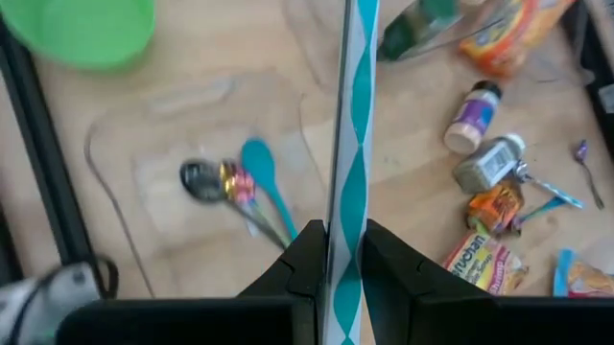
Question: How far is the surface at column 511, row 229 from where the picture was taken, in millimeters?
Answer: 467 millimeters

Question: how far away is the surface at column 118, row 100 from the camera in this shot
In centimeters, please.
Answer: 31.5 centimeters

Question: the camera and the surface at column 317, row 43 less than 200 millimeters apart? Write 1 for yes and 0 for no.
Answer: 0

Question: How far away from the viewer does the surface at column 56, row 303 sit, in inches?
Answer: 10.0 inches

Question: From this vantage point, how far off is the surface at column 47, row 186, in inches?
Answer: 10.8 inches

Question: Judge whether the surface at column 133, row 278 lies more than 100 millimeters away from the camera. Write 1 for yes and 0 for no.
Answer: 1

